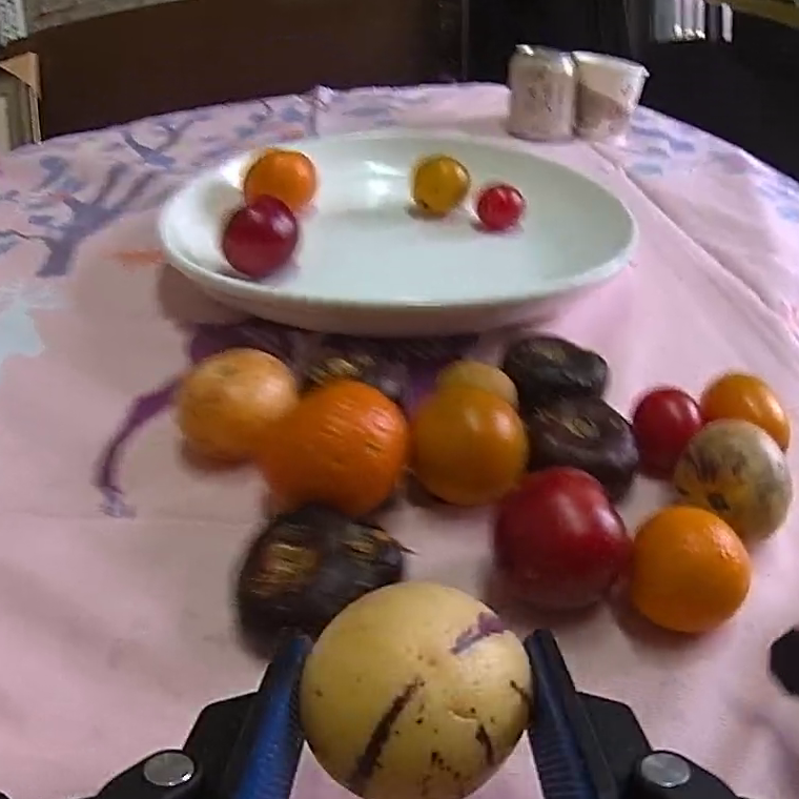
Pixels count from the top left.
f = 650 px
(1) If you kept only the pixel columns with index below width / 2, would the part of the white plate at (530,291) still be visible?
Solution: no
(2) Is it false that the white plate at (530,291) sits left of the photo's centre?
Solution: yes
